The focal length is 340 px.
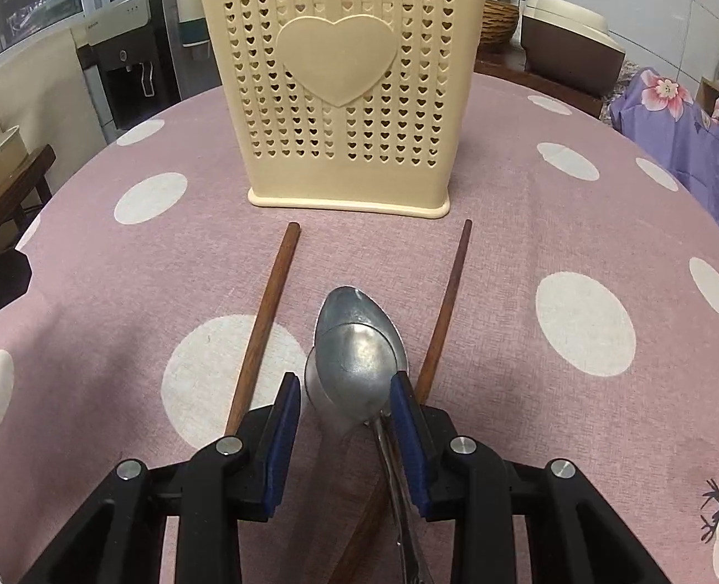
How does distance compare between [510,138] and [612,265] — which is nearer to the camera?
[612,265]

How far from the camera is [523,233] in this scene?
201mm

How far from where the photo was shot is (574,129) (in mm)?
337

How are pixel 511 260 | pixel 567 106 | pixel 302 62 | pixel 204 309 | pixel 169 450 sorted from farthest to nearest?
1. pixel 567 106
2. pixel 511 260
3. pixel 204 309
4. pixel 302 62
5. pixel 169 450

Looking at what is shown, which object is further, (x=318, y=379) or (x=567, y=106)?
(x=567, y=106)

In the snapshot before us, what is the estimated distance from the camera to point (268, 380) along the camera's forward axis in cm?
14.0

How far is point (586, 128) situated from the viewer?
1.154 ft

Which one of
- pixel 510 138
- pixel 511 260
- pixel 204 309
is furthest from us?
pixel 510 138

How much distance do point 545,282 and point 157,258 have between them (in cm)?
23.7

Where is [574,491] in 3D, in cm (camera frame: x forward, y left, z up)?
(5.5, -4.9, -4.4)

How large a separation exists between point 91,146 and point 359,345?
3.690 feet

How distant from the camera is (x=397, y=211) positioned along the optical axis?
208 millimetres

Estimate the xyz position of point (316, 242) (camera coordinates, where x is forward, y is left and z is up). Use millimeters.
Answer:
(195, 25, 29)

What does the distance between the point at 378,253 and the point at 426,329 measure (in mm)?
54

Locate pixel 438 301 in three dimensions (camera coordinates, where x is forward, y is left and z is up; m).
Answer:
(0.168, -0.040, -0.005)

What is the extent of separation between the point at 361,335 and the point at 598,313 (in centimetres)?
14.0

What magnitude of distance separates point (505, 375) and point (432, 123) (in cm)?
13.0

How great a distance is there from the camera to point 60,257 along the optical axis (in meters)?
0.19

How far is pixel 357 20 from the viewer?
0.12 m

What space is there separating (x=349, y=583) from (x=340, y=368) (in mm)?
84

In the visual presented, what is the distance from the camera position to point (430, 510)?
62 millimetres

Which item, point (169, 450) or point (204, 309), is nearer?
point (169, 450)

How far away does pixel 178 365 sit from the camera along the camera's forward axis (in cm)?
14.3
